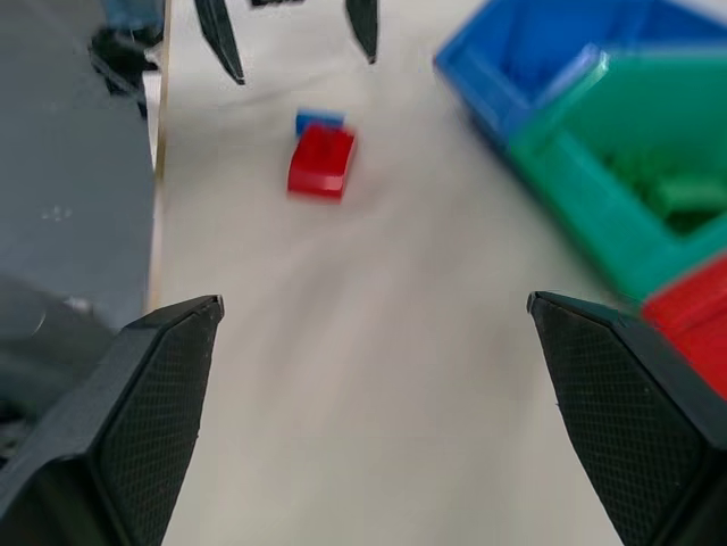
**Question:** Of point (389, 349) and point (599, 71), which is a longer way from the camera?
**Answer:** Point (599, 71)

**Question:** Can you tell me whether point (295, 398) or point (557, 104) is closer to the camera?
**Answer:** Point (295, 398)

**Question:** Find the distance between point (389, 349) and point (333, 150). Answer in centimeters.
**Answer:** 12.9cm

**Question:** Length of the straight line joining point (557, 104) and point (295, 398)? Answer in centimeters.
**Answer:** 20.3cm

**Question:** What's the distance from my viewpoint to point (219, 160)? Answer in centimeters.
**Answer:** 27.7cm

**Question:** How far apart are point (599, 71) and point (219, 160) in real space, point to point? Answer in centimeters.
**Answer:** 21.8cm

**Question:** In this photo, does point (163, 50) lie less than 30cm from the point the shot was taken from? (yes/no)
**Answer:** No

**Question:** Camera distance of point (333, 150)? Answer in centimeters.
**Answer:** 26.3cm

